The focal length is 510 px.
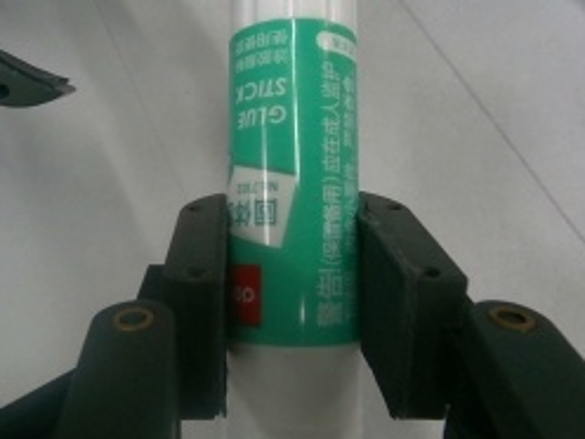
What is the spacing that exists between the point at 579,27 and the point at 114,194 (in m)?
0.15

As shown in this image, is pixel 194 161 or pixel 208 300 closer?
pixel 208 300

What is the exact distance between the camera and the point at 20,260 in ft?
0.55

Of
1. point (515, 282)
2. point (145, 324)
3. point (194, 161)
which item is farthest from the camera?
point (194, 161)

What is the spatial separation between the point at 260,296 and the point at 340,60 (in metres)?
0.04

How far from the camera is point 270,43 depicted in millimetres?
76

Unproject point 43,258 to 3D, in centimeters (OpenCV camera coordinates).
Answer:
(-8.4, 1.3, 16.6)

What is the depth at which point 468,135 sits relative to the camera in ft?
0.50

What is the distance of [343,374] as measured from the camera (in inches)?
3.02

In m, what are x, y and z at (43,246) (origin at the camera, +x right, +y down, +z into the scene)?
(-0.085, 0.009, 0.167)

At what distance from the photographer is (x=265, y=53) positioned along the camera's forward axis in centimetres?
7.6

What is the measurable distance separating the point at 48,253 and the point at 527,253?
146 mm

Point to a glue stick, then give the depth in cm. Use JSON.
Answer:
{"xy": [293, 161], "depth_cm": 7.4}

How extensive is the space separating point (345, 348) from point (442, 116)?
9.8 centimetres

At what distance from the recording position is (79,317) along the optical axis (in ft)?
0.52

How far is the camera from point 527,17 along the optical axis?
158 mm

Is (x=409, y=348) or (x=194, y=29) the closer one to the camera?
(x=409, y=348)

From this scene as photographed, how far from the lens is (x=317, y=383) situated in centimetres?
7.4
